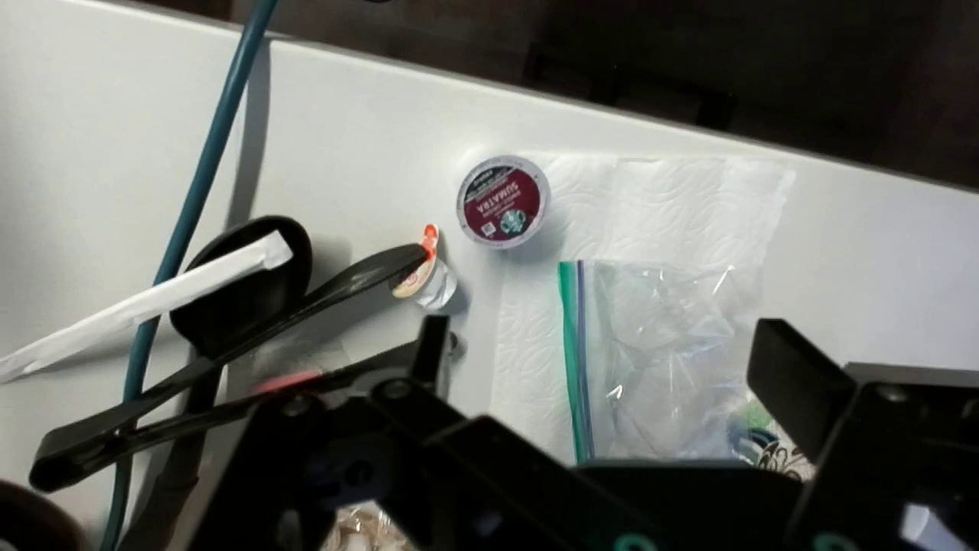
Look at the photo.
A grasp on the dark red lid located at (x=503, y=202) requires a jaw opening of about 4.8 centimetres.
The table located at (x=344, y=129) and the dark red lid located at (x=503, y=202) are 9.2 centimetres apart.
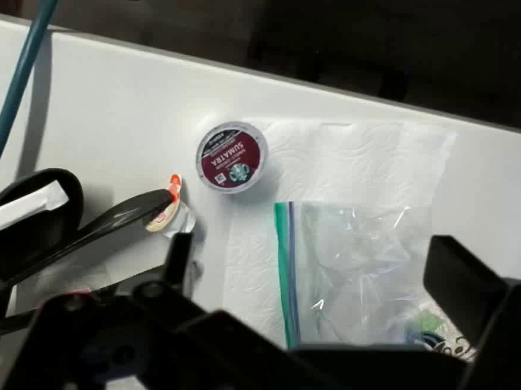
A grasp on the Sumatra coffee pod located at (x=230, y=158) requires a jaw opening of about 4.7 centimetres.
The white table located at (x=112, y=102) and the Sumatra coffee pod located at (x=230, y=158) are 8.9 centimetres apart.
